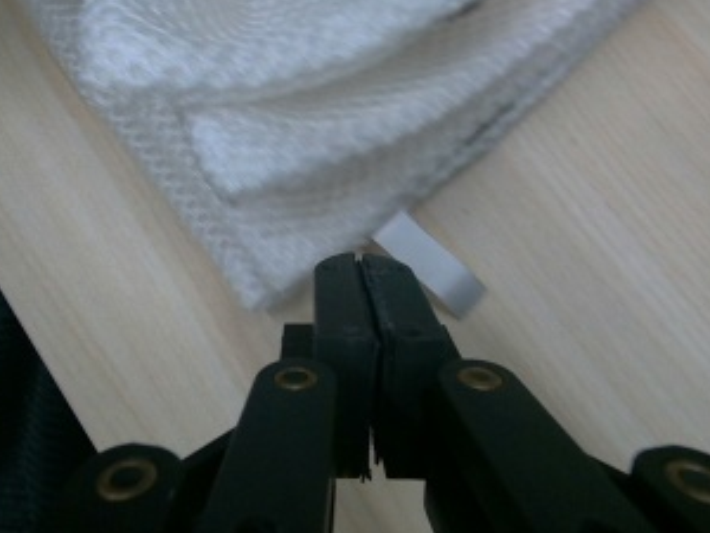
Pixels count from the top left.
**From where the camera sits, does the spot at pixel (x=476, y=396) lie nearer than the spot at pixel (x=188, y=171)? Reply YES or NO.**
YES.

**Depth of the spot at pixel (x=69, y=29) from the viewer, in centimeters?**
14.3 cm.

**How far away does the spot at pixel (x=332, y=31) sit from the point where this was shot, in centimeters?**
11.8 cm.

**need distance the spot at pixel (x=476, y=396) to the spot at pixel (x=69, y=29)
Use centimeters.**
15.2 cm.

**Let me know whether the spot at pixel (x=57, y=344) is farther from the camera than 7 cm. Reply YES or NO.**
YES.

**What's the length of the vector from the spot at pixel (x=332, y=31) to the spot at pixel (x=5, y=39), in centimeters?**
10.3 cm.

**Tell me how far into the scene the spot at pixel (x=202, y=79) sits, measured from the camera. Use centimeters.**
9.8 cm.

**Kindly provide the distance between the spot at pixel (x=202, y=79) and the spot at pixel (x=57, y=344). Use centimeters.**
8.5 cm.

